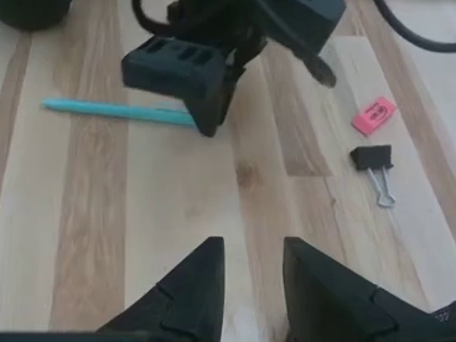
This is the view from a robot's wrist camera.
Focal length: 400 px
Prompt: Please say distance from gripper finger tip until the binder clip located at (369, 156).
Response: About 10.7 inches.

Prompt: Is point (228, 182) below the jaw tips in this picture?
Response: No.

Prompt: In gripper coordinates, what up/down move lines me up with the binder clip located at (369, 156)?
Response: Down: 1.8 inches.

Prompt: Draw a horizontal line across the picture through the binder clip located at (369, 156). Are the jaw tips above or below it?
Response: Below.

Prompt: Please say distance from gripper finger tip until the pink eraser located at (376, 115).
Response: About 12.5 inches.

